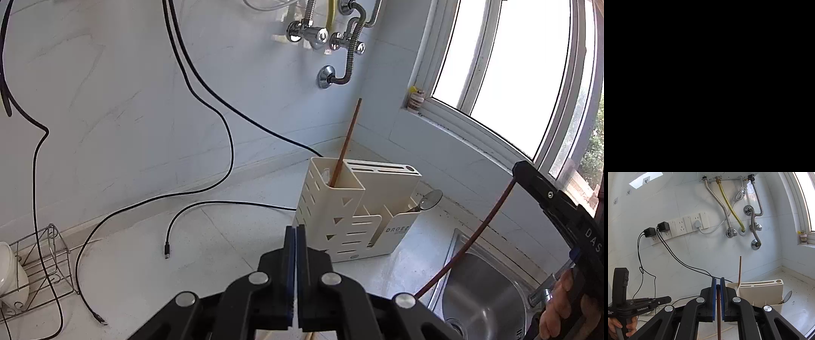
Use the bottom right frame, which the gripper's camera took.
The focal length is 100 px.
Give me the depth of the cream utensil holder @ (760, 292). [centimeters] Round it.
29 cm
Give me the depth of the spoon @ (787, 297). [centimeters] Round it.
21 cm
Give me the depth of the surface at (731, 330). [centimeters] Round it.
31 cm
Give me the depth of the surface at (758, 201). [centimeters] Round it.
45 cm
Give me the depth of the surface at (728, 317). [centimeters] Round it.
7 cm
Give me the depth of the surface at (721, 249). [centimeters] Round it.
54 cm
